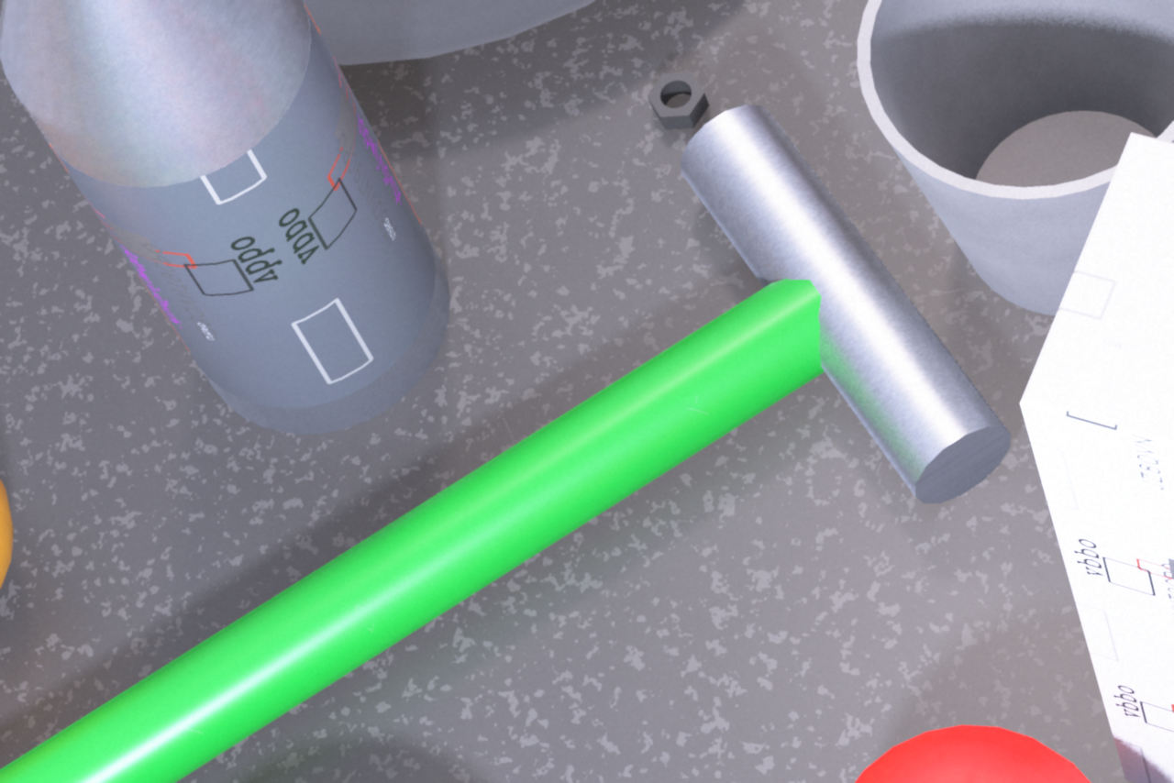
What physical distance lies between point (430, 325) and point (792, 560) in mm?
112

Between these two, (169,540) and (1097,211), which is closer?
(1097,211)

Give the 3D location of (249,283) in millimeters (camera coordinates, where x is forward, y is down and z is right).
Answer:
(920, -25, -78)

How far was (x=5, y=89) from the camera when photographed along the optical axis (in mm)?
1058

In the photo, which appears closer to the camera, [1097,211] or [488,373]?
[1097,211]

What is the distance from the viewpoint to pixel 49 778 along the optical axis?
0.93 meters

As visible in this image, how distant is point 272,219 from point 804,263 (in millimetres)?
133

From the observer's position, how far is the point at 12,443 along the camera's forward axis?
1.01 metres

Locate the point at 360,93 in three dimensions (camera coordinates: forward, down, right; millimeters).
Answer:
(1032, -78, -59)

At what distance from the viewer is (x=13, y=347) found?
3.348ft

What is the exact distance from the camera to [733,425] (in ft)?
3.12

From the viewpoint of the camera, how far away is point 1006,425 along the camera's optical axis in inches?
37.32

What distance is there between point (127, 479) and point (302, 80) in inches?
6.04

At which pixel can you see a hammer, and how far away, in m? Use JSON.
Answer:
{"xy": [580, 466], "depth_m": 0.941}

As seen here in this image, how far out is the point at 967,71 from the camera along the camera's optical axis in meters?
0.95

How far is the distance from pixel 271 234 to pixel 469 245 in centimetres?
10.6

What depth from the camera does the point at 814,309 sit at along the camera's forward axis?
94.5 cm

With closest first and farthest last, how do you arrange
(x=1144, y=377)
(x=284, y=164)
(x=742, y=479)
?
(x=1144, y=377) < (x=284, y=164) < (x=742, y=479)
